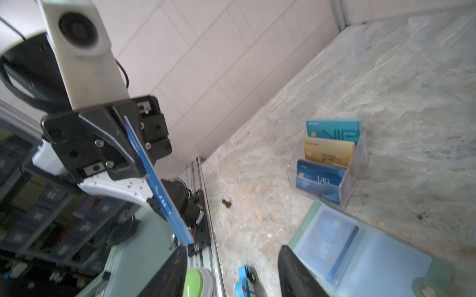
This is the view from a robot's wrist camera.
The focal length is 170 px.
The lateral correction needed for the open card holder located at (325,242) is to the right.
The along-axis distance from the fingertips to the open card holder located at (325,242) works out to 0.113 m.
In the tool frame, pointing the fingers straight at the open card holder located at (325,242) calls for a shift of 0.150 m right and 0.135 m down.
